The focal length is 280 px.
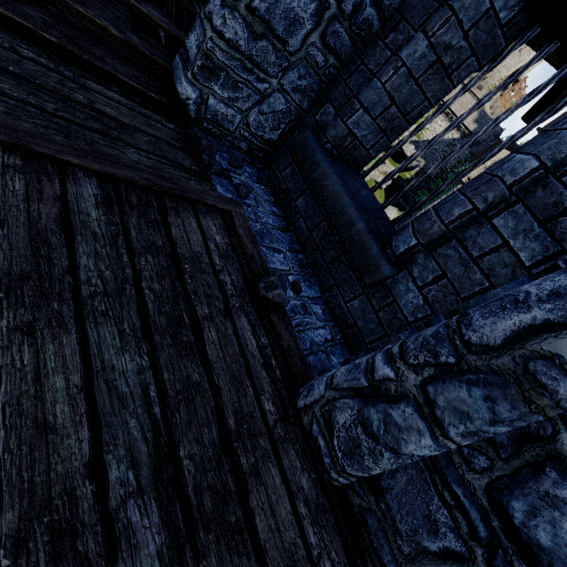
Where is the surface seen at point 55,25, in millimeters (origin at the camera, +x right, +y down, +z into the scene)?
(-1776, -2010, 2207)

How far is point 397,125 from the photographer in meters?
2.95

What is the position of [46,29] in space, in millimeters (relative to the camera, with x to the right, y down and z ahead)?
(-1762, -1887, 2107)

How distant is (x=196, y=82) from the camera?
266cm

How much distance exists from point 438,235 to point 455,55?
1.67 m

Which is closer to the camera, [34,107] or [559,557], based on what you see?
[559,557]

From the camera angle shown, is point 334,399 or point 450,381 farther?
point 334,399

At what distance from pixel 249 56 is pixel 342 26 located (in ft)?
3.07

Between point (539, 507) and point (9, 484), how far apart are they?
6.50 feet

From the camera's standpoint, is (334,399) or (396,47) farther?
(396,47)

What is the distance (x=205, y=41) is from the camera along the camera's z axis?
2.48 meters

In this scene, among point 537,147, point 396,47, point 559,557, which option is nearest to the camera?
point 559,557

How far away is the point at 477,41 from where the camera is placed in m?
2.47

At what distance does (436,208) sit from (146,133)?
2647 mm

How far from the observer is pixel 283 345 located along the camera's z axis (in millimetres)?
2066

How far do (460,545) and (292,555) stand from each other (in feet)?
2.65

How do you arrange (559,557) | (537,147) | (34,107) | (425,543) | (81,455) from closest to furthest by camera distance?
(81,455) < (559,557) < (425,543) < (34,107) < (537,147)

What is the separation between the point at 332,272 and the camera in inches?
119

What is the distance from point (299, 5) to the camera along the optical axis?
7.88 ft

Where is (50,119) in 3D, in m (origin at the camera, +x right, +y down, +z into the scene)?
(-1.49, -1.05, 1.81)

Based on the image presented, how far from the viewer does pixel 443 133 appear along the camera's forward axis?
2.74 meters

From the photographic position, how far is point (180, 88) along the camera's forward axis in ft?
8.94

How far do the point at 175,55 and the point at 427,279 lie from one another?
340cm
